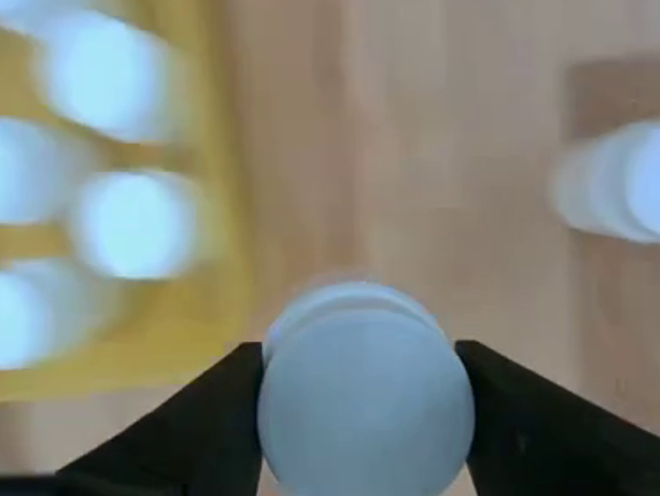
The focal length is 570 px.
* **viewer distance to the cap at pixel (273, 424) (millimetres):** 90
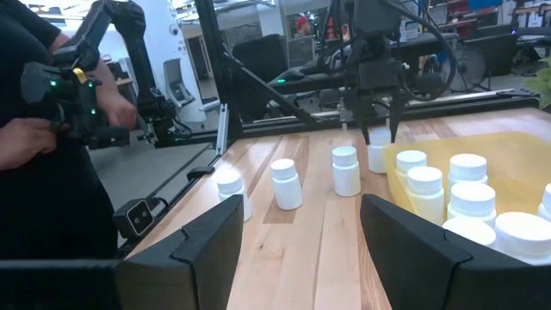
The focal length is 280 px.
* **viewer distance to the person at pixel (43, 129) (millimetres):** 406
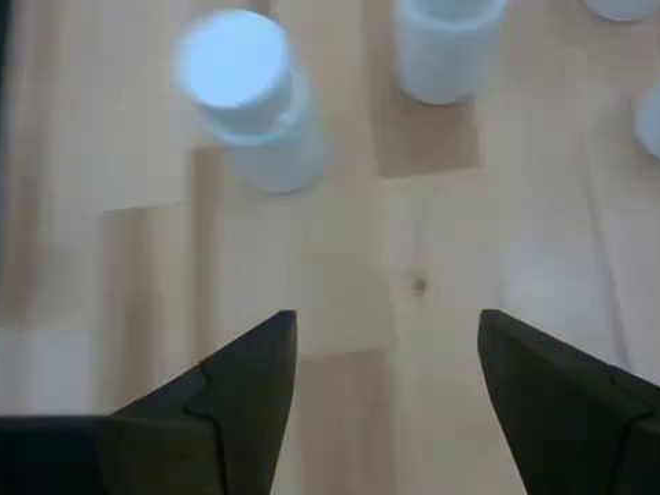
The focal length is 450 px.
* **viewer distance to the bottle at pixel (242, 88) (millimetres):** 138
